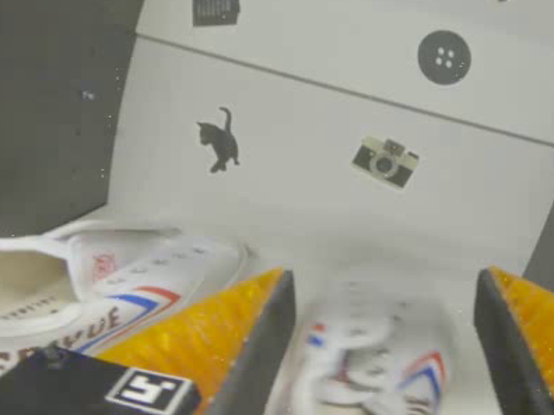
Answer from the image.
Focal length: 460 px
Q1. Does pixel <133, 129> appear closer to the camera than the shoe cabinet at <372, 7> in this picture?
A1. no

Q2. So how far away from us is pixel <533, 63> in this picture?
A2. 0.264 metres

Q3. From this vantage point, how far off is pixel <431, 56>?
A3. 0.279 metres

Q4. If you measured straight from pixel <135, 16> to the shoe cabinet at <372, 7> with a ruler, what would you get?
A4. 0.177 metres

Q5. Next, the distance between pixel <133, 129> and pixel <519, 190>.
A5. 0.295 metres

